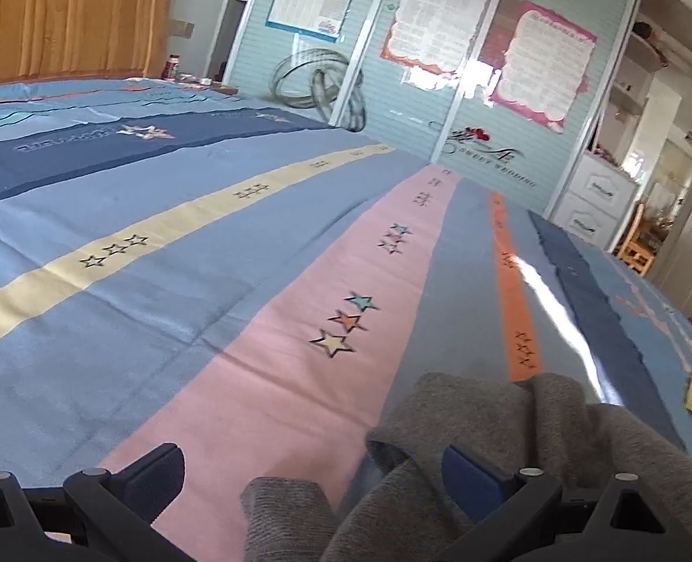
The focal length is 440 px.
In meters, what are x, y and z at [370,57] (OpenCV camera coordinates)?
(0.155, -1.253, 2.222)

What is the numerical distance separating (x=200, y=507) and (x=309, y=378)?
0.14 metres

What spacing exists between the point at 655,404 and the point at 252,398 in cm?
56.5

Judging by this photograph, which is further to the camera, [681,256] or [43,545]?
[681,256]

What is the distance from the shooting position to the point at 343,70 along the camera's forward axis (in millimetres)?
2264

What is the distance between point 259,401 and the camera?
278mm

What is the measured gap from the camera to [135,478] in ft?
0.32

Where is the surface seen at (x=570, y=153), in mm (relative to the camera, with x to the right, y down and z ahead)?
(1245, -743, 2149)

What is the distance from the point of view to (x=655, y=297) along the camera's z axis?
1.17 m

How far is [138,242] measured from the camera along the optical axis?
1.341ft

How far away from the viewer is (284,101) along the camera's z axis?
239.7cm

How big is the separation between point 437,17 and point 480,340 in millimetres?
2229

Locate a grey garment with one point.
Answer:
(602, 466)

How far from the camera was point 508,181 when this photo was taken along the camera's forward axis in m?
2.30

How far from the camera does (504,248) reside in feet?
2.79

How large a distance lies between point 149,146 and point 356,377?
61.7 centimetres

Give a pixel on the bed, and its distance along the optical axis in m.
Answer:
(86, 302), 0.304 m

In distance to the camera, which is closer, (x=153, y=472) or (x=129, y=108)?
(x=153, y=472)
